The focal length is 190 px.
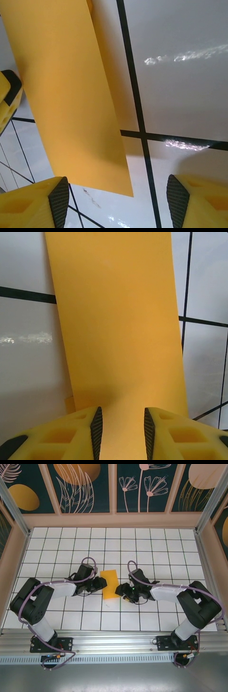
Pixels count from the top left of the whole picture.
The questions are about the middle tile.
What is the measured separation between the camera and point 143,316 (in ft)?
0.418

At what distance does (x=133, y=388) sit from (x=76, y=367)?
0.142ft

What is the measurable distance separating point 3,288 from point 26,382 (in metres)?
0.041

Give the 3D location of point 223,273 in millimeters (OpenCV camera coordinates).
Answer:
(120, -79, 200)

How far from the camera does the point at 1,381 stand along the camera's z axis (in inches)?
3.15

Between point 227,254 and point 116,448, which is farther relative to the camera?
point 227,254

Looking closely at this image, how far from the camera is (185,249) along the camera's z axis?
0.152 meters

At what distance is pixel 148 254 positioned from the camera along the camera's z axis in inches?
4.94

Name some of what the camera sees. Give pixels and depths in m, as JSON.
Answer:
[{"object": "sheet", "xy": [116, 327], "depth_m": 0.114}]

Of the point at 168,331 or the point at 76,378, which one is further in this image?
the point at 168,331

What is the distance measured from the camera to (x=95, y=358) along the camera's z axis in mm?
107

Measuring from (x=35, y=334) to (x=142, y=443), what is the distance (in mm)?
105

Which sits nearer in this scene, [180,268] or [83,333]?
[83,333]

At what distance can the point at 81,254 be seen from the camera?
0.096m

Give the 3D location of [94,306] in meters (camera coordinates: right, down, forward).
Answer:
(-0.010, -0.021, 0.104)

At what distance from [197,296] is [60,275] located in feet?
0.424

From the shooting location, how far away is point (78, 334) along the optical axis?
0.325ft

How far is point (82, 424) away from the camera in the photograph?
73 mm
